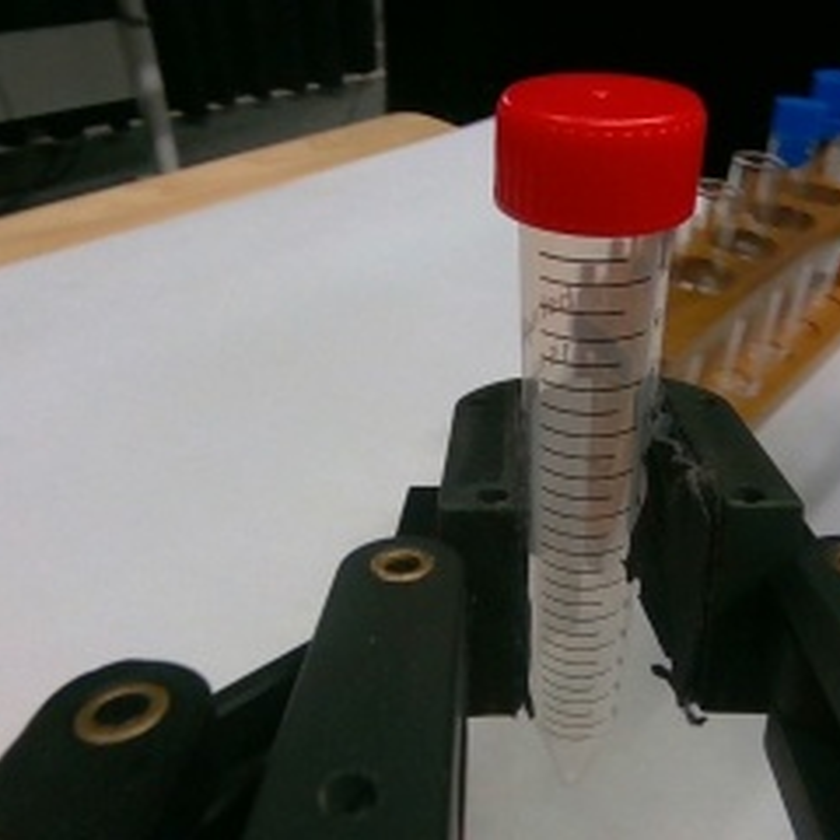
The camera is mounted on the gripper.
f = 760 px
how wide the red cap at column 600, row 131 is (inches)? The width across the red cap at column 600, row 131 works out to 0.7 in.
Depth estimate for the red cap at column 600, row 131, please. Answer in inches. From the viewpoint of this photo, the red cap at column 600, row 131 is 2.4 in away.
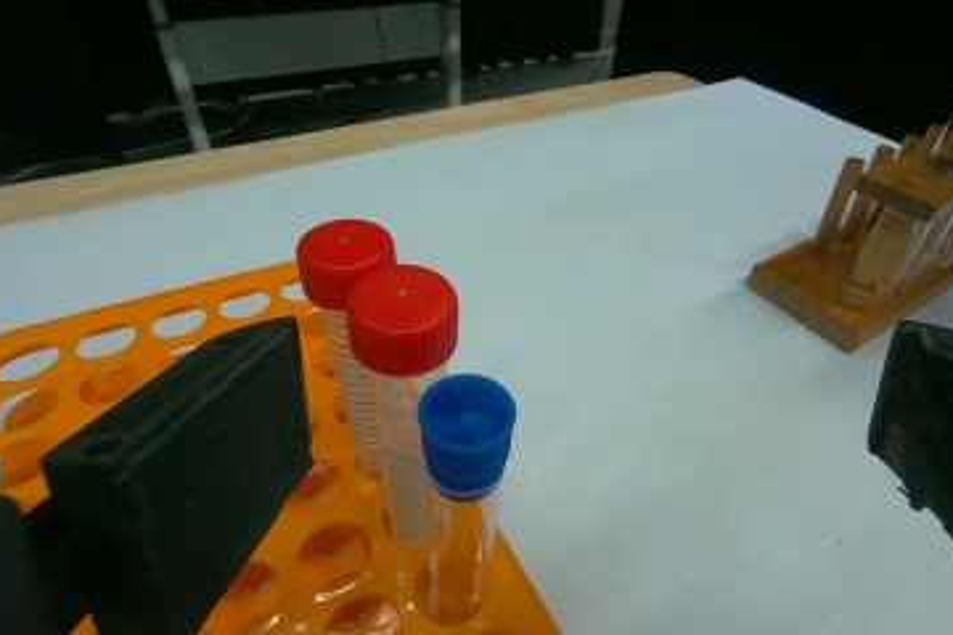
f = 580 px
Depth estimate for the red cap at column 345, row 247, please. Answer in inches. From the viewpoint of this photo, the red cap at column 345, row 247 is 4.9 in away.
